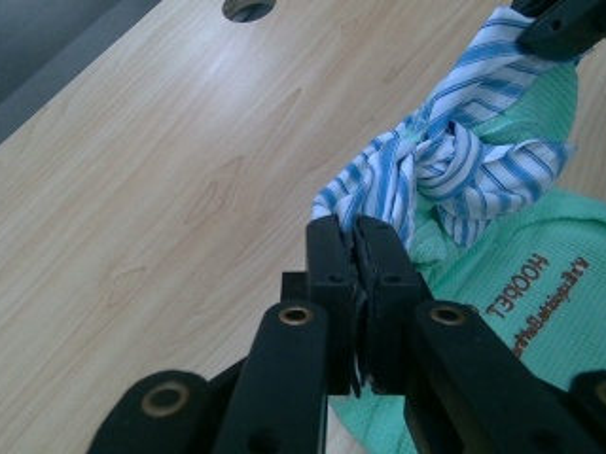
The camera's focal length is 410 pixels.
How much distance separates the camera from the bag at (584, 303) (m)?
0.208 meters

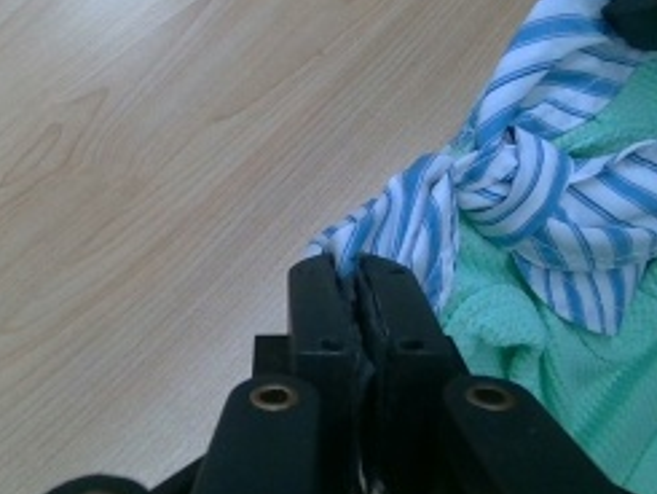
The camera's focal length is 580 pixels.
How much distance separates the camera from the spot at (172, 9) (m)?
0.268 meters

